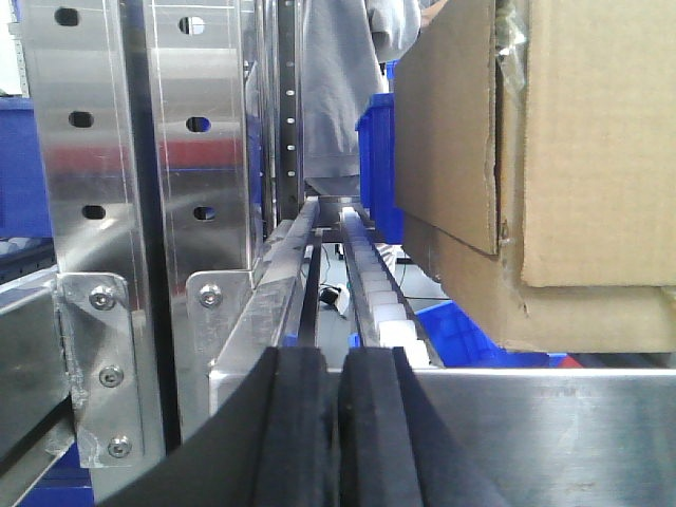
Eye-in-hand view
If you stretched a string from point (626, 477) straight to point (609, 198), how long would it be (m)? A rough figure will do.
0.12m.
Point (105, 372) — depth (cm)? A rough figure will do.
31cm.
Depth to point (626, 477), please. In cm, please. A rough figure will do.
20cm.
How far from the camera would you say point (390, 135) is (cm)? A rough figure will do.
57cm.
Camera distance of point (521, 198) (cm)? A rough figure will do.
24cm.
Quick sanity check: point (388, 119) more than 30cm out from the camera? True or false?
True.
